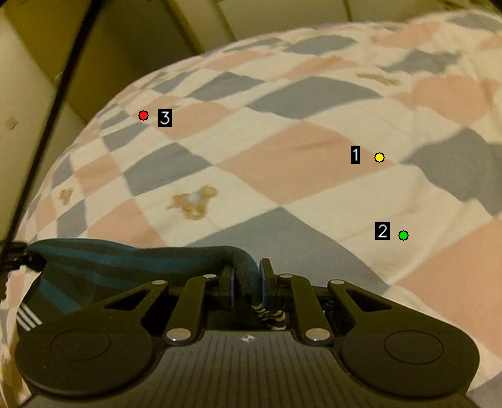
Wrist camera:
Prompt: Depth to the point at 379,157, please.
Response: 20.8 cm

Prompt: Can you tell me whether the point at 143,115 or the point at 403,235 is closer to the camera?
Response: The point at 403,235

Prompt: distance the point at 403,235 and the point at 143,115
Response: 60.5 cm

